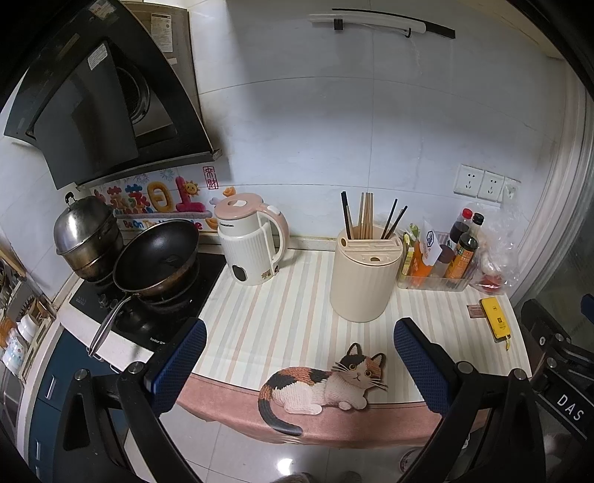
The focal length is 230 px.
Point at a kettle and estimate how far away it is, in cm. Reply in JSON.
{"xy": [244, 217], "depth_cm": 51.6}
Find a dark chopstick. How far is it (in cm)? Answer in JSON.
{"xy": [382, 237], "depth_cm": 46.9}
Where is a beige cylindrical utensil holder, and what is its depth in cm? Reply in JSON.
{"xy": [366, 265], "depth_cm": 41.5}
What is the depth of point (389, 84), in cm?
38.3
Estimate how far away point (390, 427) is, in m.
0.34
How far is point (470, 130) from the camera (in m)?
0.40
